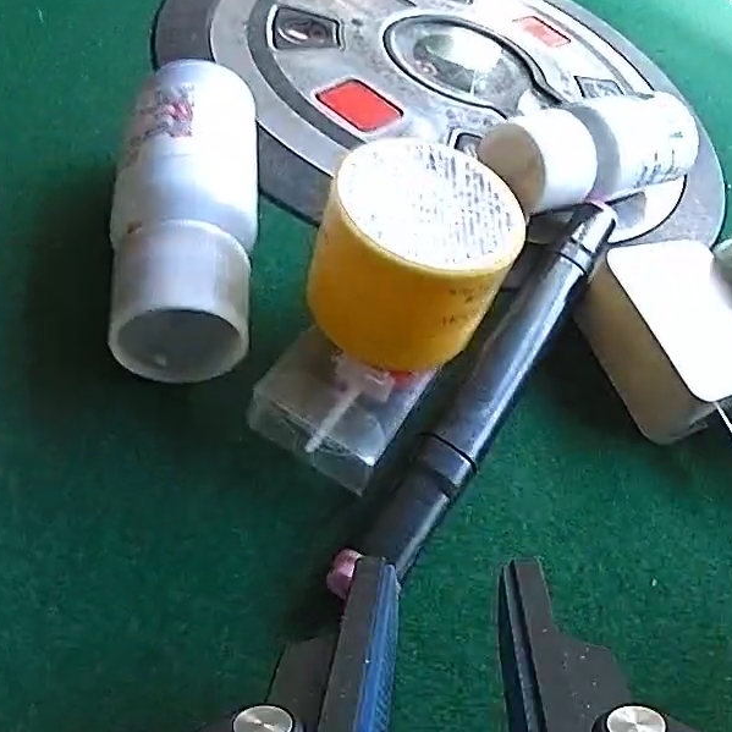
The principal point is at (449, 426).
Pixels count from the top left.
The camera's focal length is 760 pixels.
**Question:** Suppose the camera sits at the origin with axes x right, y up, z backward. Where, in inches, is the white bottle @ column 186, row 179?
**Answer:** (-2.2, 1.9, -5.9)

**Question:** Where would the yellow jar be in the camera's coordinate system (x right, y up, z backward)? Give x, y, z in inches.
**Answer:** (-0.2, 1.2, -5.5)

